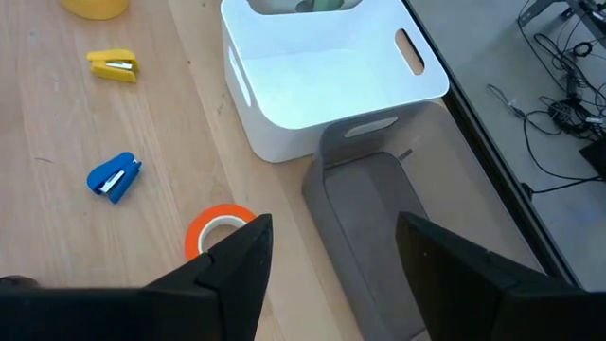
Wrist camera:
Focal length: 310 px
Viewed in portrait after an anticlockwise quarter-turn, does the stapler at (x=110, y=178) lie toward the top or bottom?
bottom

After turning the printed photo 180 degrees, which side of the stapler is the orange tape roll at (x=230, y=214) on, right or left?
left

